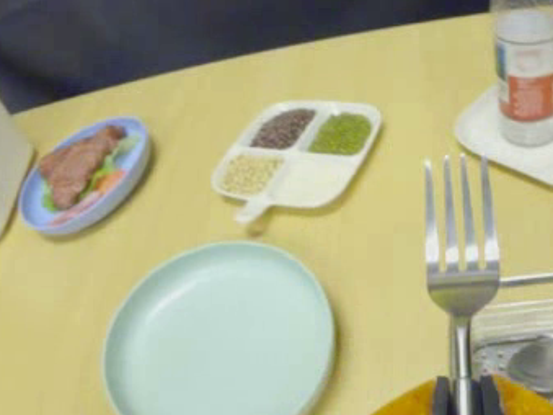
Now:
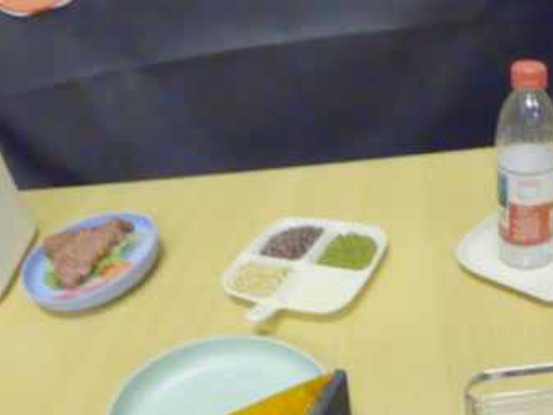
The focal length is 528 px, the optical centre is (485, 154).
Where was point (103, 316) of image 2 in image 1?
[100, 233]
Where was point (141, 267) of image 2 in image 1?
[133, 174]
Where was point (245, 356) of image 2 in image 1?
[239, 265]
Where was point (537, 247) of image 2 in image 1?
[541, 123]
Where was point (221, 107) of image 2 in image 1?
out of view
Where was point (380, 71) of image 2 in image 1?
out of view
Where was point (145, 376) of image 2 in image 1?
[140, 293]
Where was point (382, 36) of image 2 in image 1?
out of view
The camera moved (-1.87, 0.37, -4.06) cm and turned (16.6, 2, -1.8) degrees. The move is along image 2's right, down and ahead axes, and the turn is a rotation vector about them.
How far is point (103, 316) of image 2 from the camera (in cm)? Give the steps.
Match in image 1: (100, 233)
Lens distortion: too large to triangulate
Depth by eye ≈ 43.1 cm
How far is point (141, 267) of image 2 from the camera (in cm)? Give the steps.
Match in image 1: (133, 174)
Lens distortion: too large to triangulate
Depth by eye ≈ 48.9 cm
